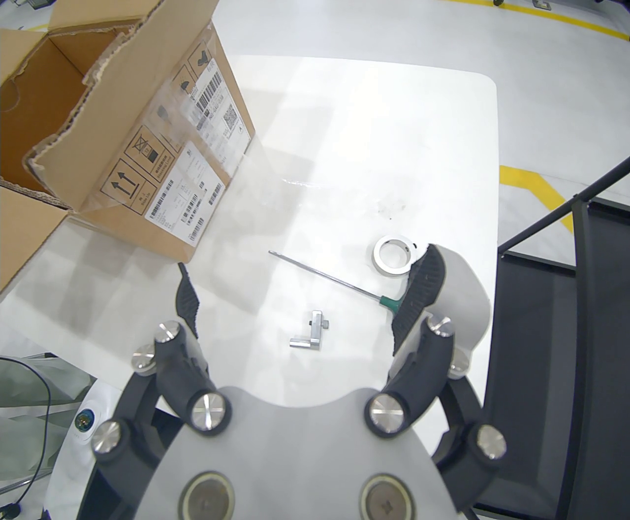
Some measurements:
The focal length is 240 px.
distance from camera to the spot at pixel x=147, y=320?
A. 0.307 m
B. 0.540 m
A

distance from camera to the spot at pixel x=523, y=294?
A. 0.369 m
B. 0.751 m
B

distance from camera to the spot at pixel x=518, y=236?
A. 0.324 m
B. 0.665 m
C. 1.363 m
B

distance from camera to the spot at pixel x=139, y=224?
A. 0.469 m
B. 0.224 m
B

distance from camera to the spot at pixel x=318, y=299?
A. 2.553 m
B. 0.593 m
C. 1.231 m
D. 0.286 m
D

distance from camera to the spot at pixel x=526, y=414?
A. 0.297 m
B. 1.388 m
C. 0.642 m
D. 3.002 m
C

